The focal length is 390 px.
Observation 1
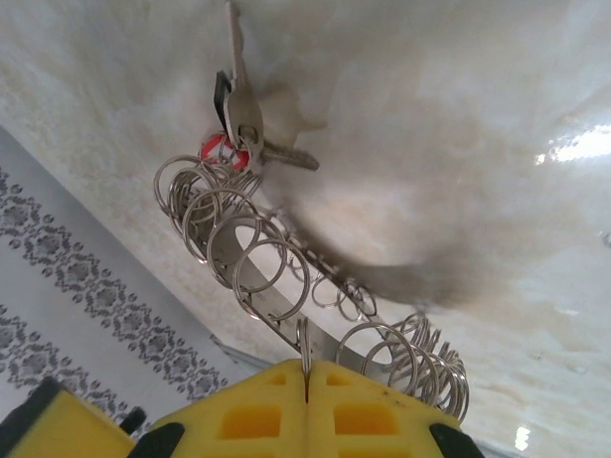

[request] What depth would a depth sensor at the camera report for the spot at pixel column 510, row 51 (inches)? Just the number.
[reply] 3.8
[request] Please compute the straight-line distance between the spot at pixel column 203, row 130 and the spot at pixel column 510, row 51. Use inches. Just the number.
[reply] 6.3
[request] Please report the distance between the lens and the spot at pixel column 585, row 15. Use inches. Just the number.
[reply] 3.3
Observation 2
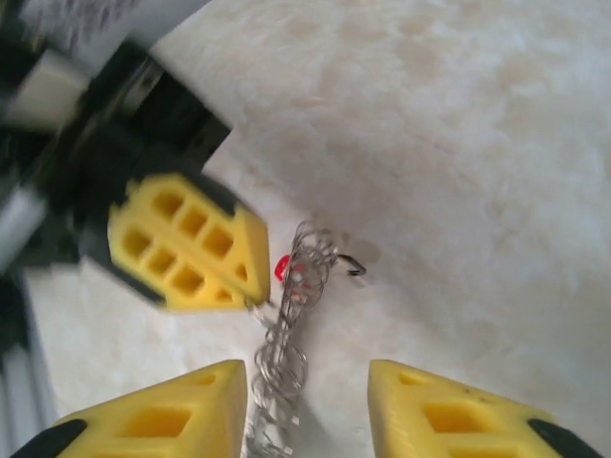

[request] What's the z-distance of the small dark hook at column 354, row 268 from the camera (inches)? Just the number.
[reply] 11.9
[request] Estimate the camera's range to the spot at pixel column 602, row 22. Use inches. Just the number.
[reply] 13.5
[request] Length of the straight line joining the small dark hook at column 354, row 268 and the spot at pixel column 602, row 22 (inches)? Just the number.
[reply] 12.3
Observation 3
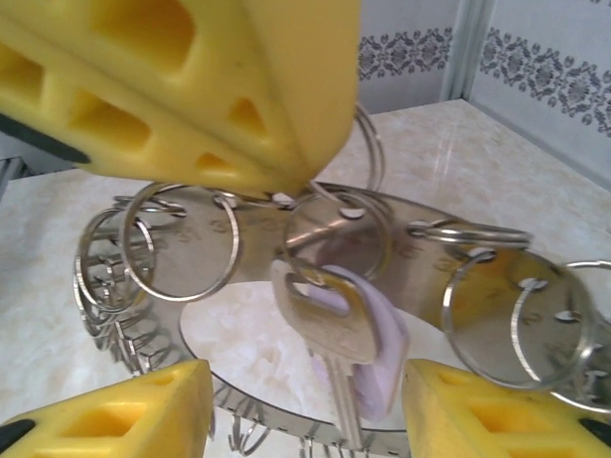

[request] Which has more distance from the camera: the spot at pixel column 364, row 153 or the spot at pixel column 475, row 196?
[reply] spot at pixel column 364, row 153
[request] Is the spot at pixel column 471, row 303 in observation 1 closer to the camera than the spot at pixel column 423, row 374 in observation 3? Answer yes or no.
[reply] no
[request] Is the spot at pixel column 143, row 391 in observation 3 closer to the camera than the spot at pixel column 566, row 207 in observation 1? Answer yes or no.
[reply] yes
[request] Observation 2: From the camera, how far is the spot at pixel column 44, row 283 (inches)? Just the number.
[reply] 16.2
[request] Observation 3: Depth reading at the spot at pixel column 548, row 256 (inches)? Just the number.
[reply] 15.2
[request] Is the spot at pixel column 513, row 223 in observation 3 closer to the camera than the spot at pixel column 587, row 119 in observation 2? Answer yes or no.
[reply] no
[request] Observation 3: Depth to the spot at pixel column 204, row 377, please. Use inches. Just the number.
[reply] 3.4
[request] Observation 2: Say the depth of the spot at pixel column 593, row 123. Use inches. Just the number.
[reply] 11.7
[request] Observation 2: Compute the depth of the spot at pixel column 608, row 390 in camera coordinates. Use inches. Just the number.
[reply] 8.4
